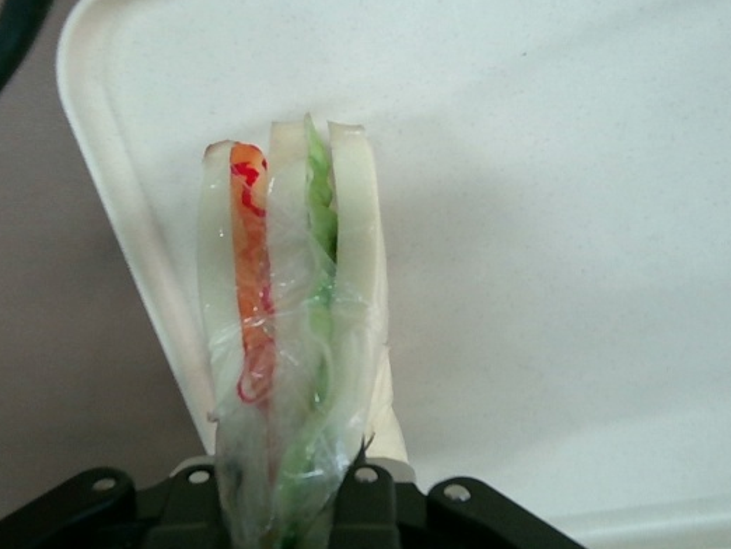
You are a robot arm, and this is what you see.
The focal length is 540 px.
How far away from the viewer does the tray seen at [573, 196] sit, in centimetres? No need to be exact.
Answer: 19 cm
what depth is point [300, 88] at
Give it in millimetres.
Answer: 186 mm
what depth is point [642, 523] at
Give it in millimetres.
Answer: 233 mm
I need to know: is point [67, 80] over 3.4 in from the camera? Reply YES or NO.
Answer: YES
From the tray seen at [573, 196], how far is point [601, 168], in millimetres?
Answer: 13 mm
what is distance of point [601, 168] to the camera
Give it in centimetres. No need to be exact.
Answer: 19 cm
